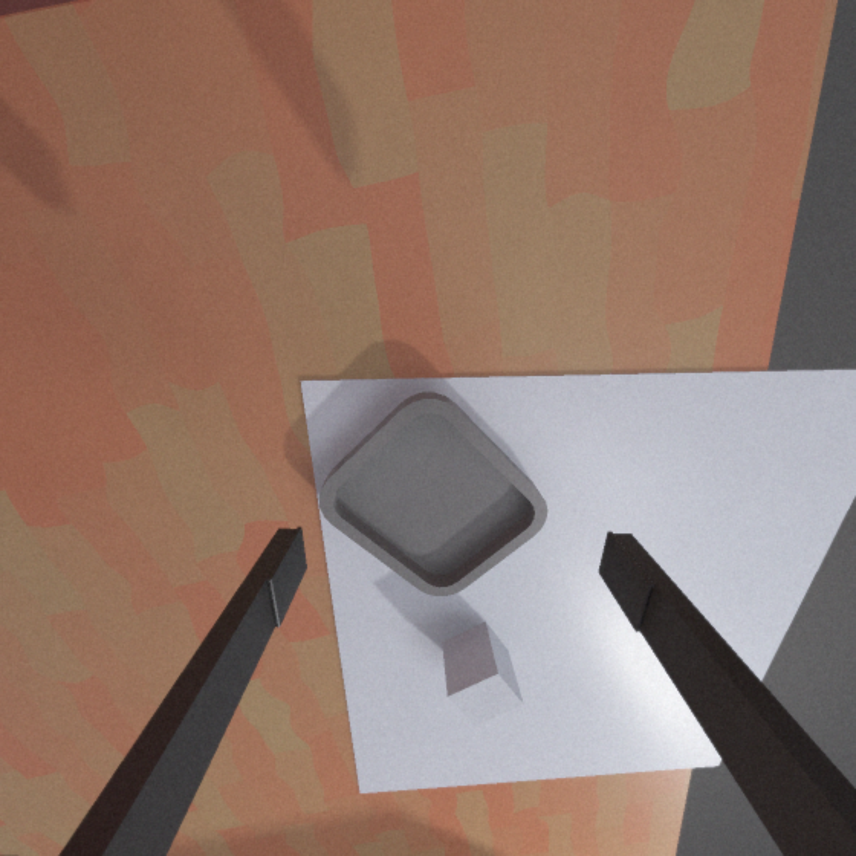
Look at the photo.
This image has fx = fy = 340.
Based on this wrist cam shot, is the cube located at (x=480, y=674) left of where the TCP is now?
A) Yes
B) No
B
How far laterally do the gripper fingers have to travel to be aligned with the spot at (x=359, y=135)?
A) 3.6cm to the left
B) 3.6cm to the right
A
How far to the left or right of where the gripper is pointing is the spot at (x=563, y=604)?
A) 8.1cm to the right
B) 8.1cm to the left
A
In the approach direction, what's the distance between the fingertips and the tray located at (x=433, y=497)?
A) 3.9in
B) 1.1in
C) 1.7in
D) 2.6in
D
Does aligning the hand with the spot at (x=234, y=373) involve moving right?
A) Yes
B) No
B
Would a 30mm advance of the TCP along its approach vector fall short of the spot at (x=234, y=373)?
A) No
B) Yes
B
